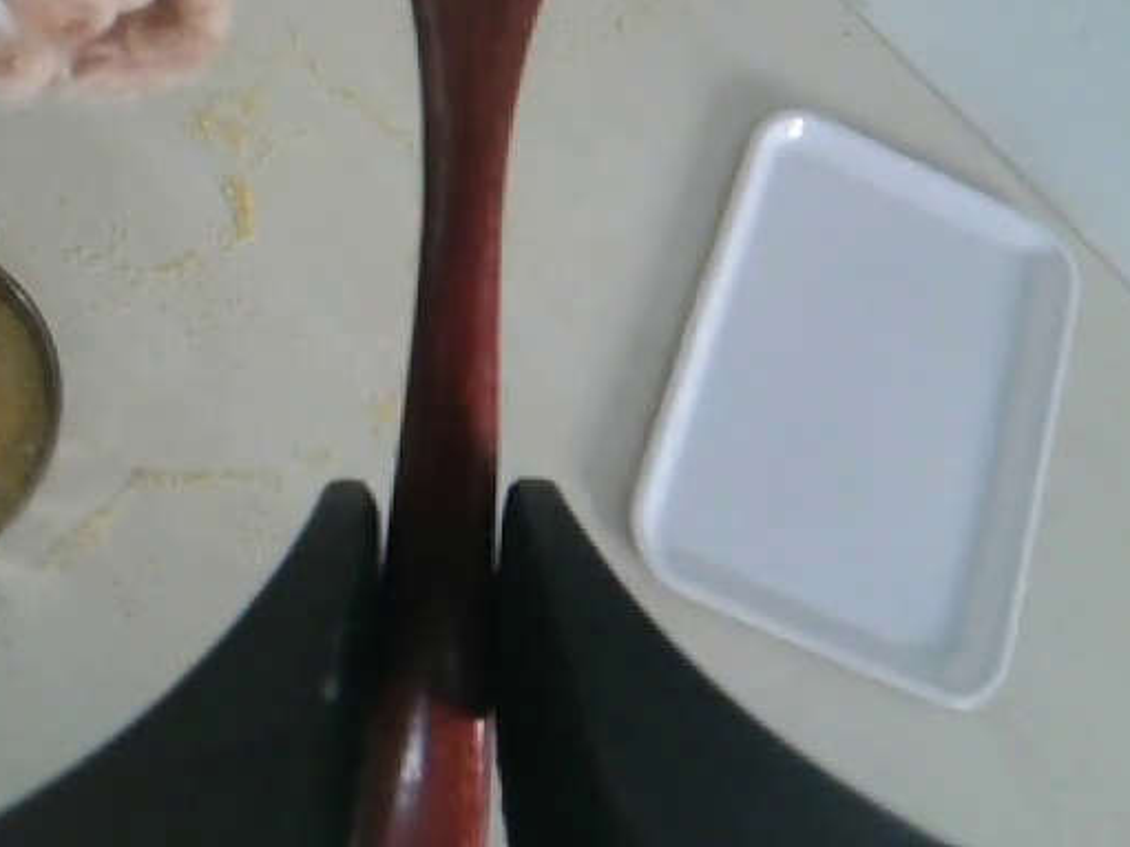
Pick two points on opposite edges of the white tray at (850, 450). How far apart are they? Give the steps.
Physical size ≈ 19.5 cm
Opposite edges: (686, 344), (1044, 466)
Size in pixels = √((1044 - 686)² + (466 - 344)²) = 378 px
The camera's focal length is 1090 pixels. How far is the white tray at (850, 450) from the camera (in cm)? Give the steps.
Distance from the camera = focal length · physical size / size in pixels = 1090 · 19.5 / 378 = 56.2 cm
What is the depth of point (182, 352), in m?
0.470
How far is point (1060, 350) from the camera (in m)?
0.570
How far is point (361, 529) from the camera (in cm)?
10.2
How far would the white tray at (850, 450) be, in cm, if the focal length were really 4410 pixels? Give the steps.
Distance from the camera = focal length · physical size / size in pixels = 4410 · 19.5 / 378 = 227.5 cm
